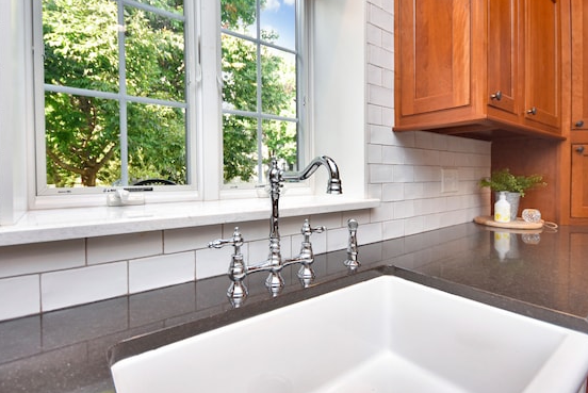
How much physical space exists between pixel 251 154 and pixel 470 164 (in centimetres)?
133

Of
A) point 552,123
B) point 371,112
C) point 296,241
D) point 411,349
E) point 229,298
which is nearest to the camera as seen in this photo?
point 229,298

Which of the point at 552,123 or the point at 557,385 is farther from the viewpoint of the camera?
the point at 552,123

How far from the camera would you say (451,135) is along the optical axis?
1736 mm

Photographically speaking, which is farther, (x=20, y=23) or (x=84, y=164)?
(x=84, y=164)

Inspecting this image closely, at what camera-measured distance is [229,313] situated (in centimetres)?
69

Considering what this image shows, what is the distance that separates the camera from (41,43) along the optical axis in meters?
0.86

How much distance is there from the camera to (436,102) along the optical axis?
125 centimetres

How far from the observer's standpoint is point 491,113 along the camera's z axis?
117cm

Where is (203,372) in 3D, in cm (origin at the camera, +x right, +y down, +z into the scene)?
(-18, 34, 63)

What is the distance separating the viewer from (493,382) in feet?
2.49

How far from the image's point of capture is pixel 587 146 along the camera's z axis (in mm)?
1762

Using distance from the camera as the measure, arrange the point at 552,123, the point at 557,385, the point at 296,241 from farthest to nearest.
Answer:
the point at 552,123 → the point at 296,241 → the point at 557,385

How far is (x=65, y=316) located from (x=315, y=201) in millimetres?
808

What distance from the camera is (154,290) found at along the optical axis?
32.1 inches

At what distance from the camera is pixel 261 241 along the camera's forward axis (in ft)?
3.31

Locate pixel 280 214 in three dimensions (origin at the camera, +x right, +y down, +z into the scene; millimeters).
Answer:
(-42, 55, 988)

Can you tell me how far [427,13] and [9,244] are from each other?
150 centimetres

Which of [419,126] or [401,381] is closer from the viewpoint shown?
[401,381]

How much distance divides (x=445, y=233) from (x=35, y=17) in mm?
1740

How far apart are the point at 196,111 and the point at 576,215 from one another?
2.03 meters

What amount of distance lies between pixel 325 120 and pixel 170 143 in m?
0.67

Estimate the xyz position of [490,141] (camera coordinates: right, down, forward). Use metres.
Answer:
(1.21, -0.34, 2.03)
